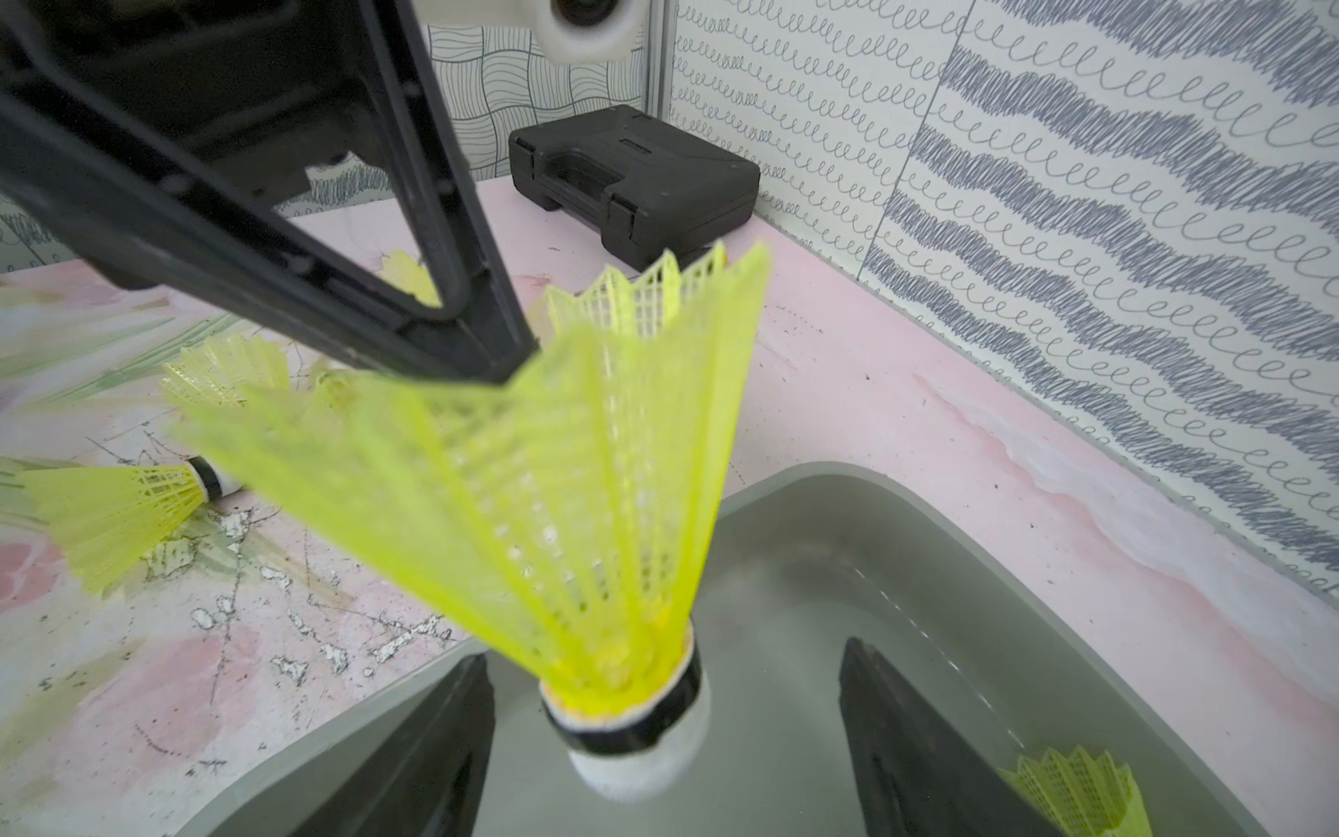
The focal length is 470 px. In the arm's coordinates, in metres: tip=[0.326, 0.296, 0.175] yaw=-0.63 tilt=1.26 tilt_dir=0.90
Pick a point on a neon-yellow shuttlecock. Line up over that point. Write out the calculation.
Neon-yellow shuttlecock: pixel (1081, 789)
Spot straight below the gripper: (619, 805)
Error right in the picture ≈ 0.197 m
Error up in the picture ≈ 0.006 m
Picture right, in the arm's axes = (cos(yaw), sin(yaw)) = (cos(-0.63), sin(-0.63)) = (0.808, -0.589)
Picture up, in the arm's axes = (-sin(yaw), cos(yaw)) = (0.589, 0.808)
Move = error right × picture right + error up × picture up = 0.197 × (0.808, -0.589) + 0.006 × (0.589, 0.808) = (0.163, -0.111) m
Target = tip + move = (0.326, 0.296) + (0.163, -0.111) = (0.489, 0.185) m
Distance to move = √(0.163² + (-0.111)²) = 0.197 m
Lined up already (within 0.02 m)? 0.197 ≥ 0.02, so no
